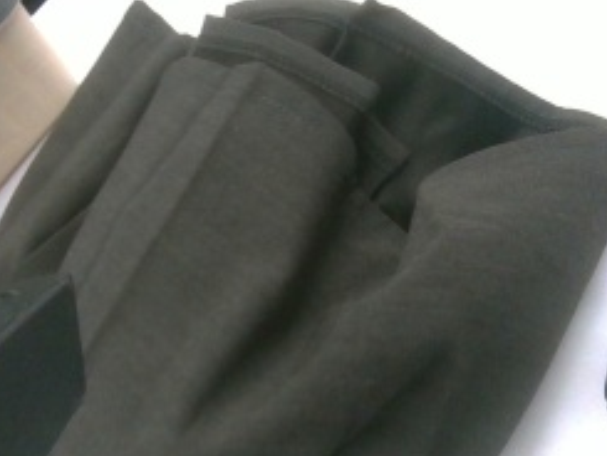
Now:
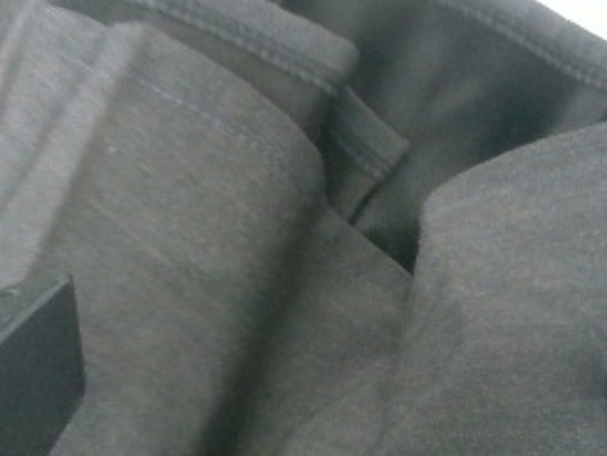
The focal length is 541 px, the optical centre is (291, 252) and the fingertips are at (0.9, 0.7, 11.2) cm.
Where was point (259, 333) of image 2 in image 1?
[316, 244]
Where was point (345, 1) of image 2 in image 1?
[371, 64]
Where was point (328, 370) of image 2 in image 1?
[354, 283]
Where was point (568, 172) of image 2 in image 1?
[506, 162]
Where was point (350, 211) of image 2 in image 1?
[371, 191]
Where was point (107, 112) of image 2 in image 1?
[236, 109]
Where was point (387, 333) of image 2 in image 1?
[393, 263]
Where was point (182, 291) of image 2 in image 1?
[274, 207]
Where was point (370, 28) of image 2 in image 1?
[386, 81]
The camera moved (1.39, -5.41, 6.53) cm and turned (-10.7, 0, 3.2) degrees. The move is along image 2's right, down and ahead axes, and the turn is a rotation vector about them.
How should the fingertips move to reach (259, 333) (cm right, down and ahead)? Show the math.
Same point in image 1: (316, 244)
Lens distortion: small
Without the rotation = (316, 244) rotated by (10.7, 0, -3.2) degrees = (313, 140)
Parallax in y = 140 − 333 = -193 px
Pixels from centre = 140 − 252 = -112 px
Depth = (focal length × move down − pixels from centre × move ahead) ÷ parallax = (541 × (-5.41) − (-112) × 6.53) ÷ (-193) = (-2926.81 − (-731.36)) ÷ (-193) = -2195.45 ÷ (-193) = 11.4 cm
Right of the camera = (x − centre x) × depth ÷ focal length = (259 − 291) × 11.4 ÷ 541 = -0.7 cm
Down from the camera = (y − centre y) × depth ÷ focal length = (333 − 252) × 11.4 ÷ 541 = 1.7 cm
From the fingertips = (right, down, depth) − fingertips = (-0.7, 1.7, 11.4) − (0.9, 0.7, 11.2) = (-1.6, 1.0, 0.2) cm
Between the fingers? maybe
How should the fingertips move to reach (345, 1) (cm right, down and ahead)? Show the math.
Same point in image 1: (371, 64)
Lens distortion: small
Without the rotation = (371, 64) rotated by (10.7, 0, -3.2) degrees = (364, -63)
Parallax in y = -63 − 1 = -64 px
Pixels from centre = -63 − 252 = -315 px
Depth = (focal length × move down − pixels from centre × move ahead) ÷ parallax = (541 × (-5.41) − (-315) × 6.53) ÷ (-64) = (-2926.81 − (-2056.95)) ÷ (-64) = -869.86 ÷ (-64) = 13.6 cm
Right of the camera = (x − centre x) × depth ÷ focal length = (345 − 291) × 13.6 ÷ 541 = 1.4 cm
Down from the camera = (y − centre y) × depth ÷ focal length = (1 − 252) × 13.6 ÷ 541 = -6.3 cm
From the fingertips = (right, down, depth) − fingertips = (1.4, -6.3, 13.6) − (0.9, 0.7, 11.2) = (0.5, -7.0, 2.4) cm
Between the fingers? no
